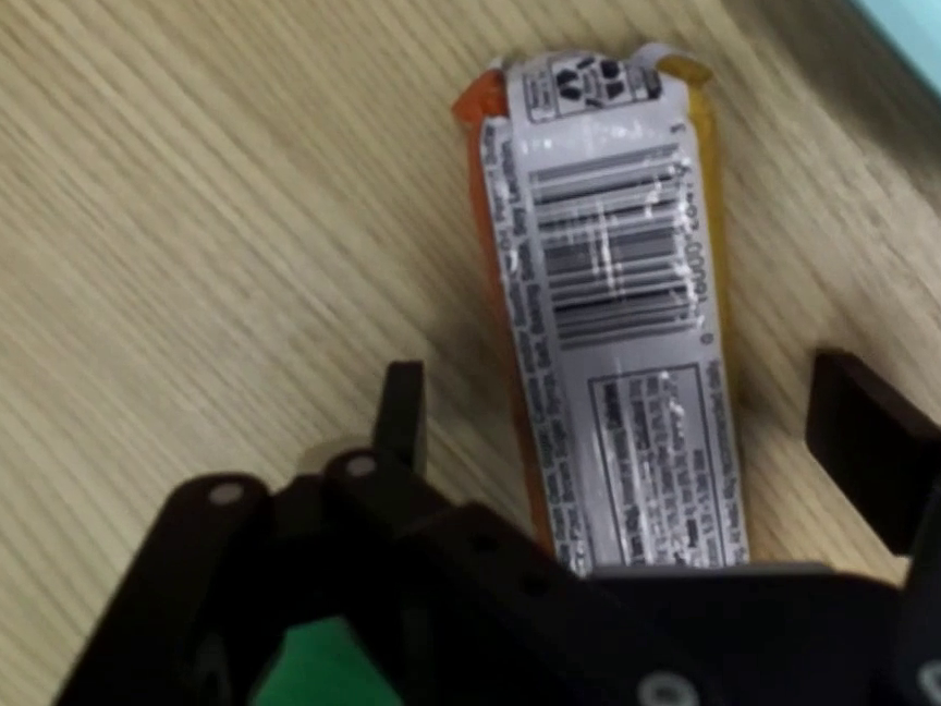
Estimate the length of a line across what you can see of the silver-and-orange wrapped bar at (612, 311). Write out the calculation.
True span ≈ 3.8 cm
Endpoints: (503, 320), (725, 302)
Apparent span = √((725 - 503)² + (320 - 302)²) = 223 px
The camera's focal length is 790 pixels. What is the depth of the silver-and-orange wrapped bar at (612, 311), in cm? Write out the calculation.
Distance from the camera = focal length × true span / apparent span = 790 × 3.8 / 223 = 13.5 cm
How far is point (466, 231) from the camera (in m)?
0.163
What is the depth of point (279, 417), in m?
0.180
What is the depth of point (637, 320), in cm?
13.6
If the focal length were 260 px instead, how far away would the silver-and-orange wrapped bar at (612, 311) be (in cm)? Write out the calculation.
Distance from the camera = focal length × true span / apparent span = 260 × 3.8 / 223 = 4.4 cm
